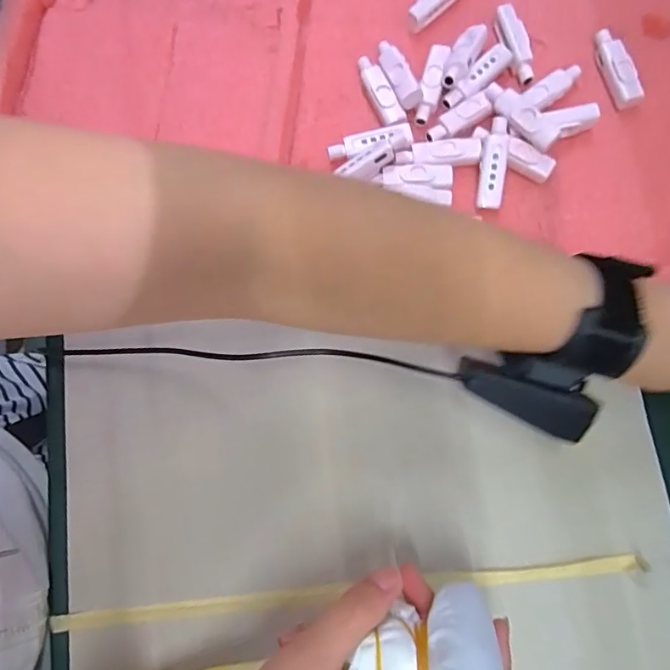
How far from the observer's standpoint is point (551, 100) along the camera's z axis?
34.7 cm

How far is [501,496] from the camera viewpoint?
0.31 meters

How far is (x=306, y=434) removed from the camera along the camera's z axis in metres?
0.33

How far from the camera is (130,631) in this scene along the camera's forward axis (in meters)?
0.30

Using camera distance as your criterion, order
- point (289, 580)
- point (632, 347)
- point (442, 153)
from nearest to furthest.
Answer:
point (632, 347) < point (289, 580) < point (442, 153)

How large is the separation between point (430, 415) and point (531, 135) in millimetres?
190

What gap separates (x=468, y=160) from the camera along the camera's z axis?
34.1 centimetres

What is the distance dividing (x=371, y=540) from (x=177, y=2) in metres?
0.41

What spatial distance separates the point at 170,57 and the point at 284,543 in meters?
0.35

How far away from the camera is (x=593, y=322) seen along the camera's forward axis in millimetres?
228

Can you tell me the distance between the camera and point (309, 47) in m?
0.38

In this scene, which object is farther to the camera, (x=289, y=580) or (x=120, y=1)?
(x=120, y=1)

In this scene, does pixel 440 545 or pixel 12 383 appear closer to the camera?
pixel 440 545

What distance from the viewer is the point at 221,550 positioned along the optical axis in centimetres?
30.9

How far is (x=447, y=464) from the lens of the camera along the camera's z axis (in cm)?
31.8

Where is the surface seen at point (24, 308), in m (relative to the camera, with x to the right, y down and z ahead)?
(-0.099, -0.008, 0.159)

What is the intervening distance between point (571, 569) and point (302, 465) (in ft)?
0.57

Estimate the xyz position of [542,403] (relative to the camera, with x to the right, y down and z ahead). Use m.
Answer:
(0.110, 0.037, 0.272)

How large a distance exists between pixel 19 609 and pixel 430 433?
0.26 m

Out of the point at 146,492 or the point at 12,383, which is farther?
the point at 12,383

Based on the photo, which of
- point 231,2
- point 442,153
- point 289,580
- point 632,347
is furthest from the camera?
point 231,2

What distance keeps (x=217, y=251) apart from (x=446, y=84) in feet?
0.79

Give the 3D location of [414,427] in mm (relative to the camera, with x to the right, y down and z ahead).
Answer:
(51, 59, 323)
